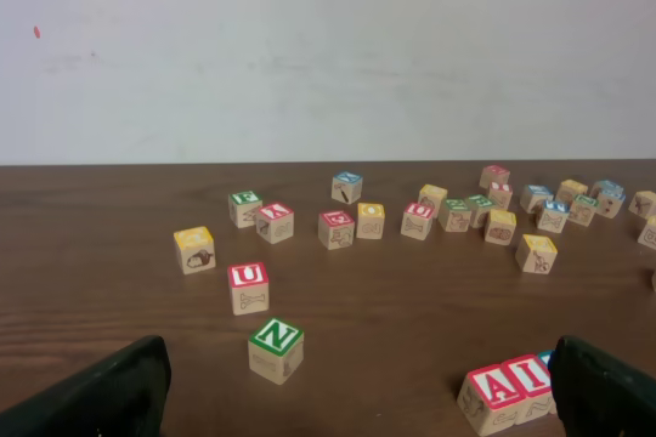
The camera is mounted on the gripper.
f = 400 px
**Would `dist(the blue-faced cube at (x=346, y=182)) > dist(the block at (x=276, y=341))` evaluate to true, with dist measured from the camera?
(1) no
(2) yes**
(2)

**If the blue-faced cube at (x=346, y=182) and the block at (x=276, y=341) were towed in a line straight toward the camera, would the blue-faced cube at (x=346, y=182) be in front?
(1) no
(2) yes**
(1)

